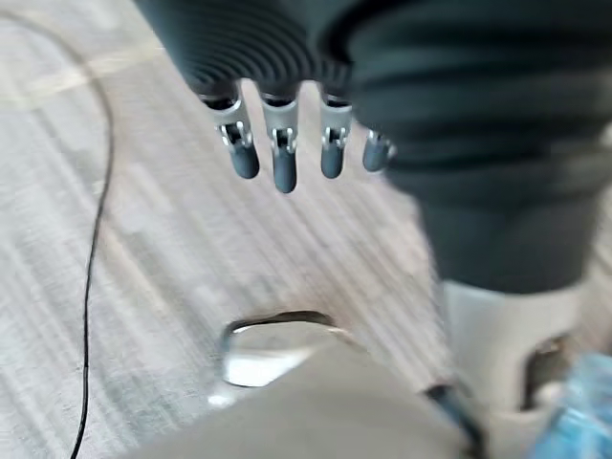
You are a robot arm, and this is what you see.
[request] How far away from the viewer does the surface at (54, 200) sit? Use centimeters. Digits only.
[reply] 45.5
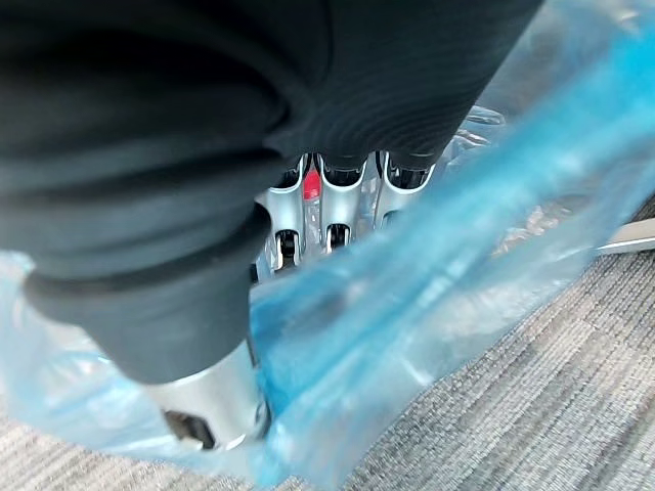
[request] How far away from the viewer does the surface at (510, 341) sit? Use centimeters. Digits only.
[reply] 32.7
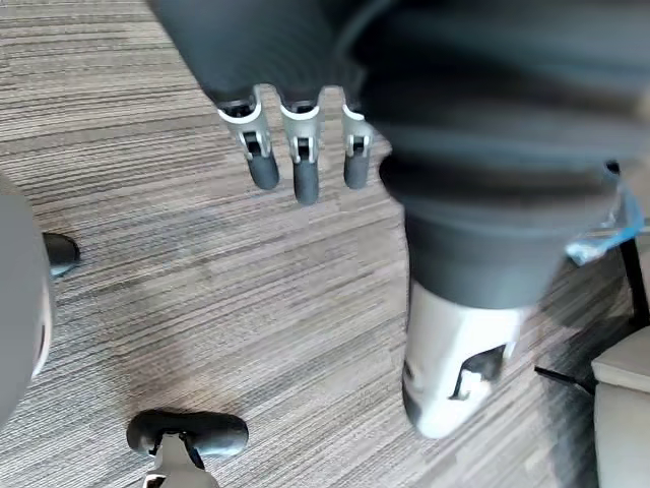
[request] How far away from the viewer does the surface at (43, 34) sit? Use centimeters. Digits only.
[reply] 46.8
